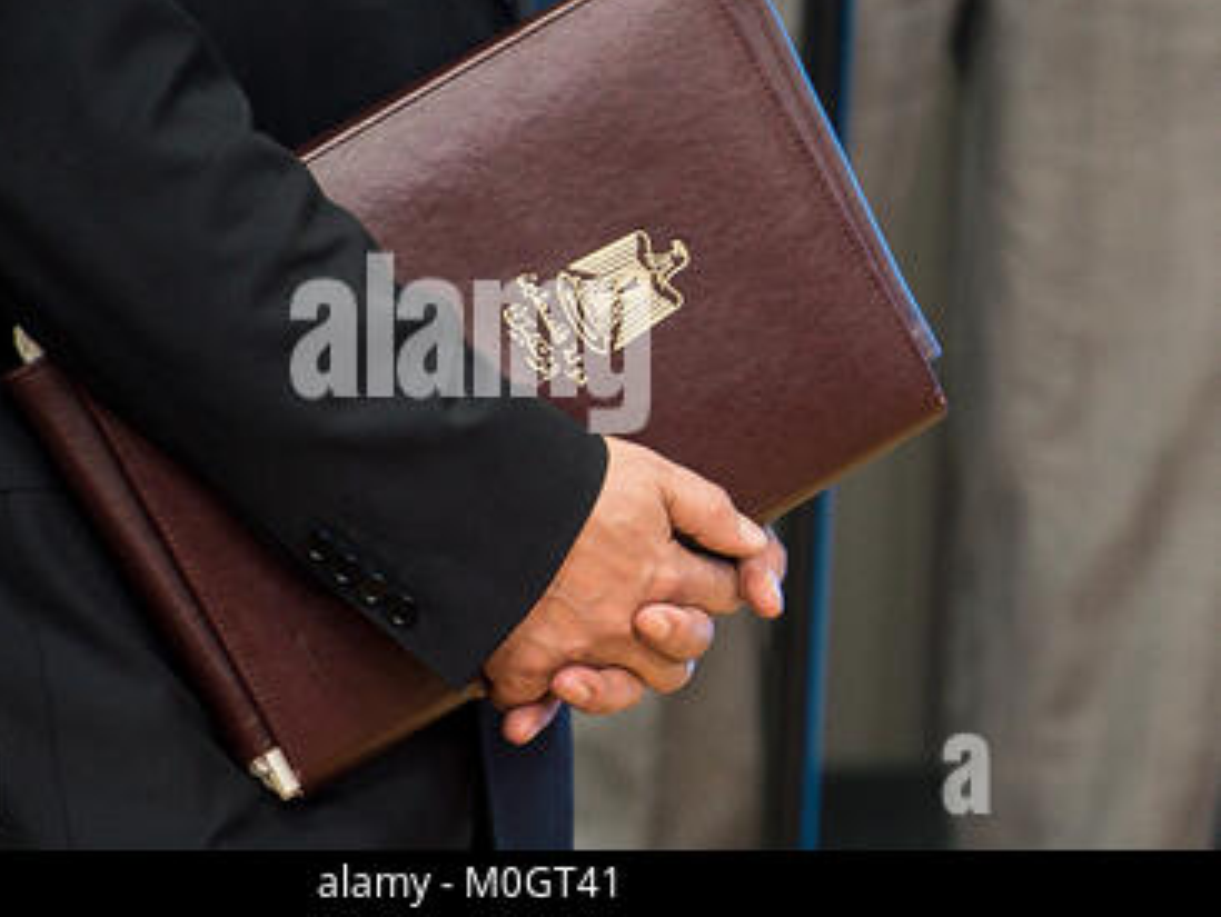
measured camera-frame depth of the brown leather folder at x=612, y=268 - 110 cm
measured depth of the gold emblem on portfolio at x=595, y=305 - 109 cm
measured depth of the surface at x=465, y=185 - 109 cm
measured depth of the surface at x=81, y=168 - 100 cm
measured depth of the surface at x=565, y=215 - 110 cm
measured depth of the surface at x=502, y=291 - 109 cm
